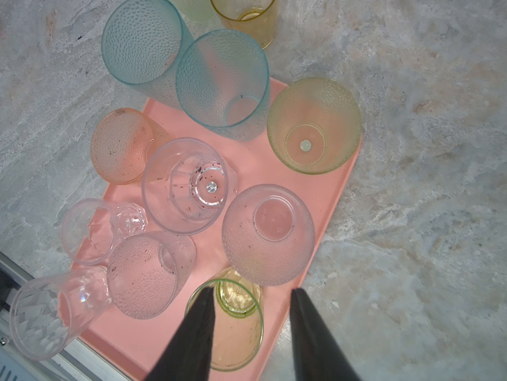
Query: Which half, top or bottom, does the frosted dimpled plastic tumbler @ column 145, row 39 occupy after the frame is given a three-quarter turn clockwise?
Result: Bottom.
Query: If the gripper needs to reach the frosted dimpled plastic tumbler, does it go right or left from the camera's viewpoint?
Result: Left.
